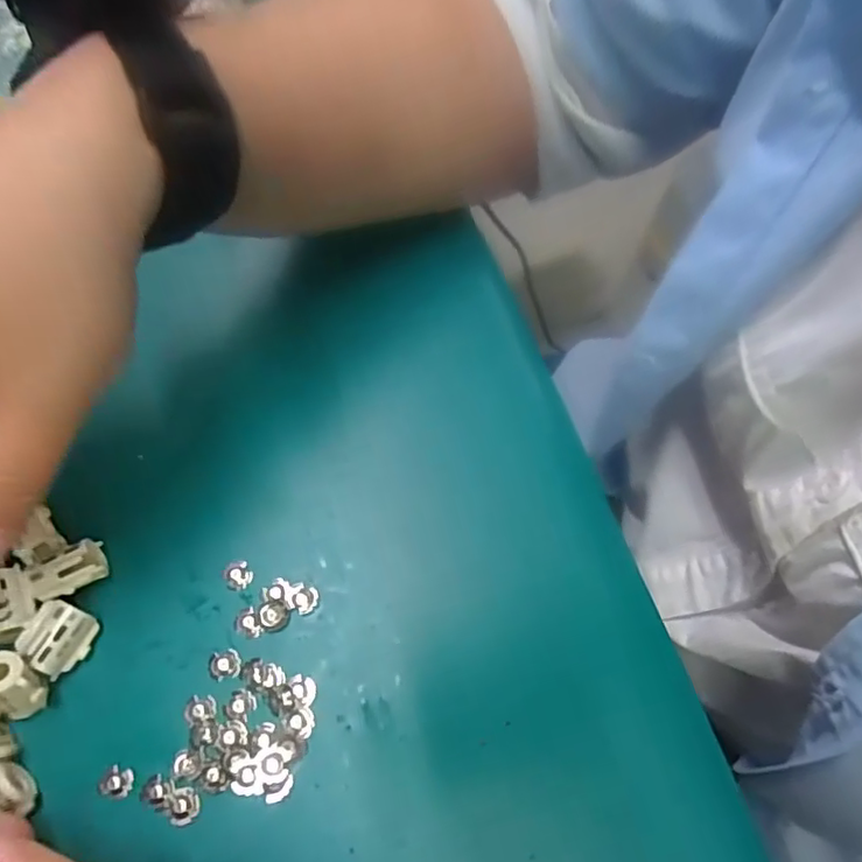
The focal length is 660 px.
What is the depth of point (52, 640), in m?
0.21
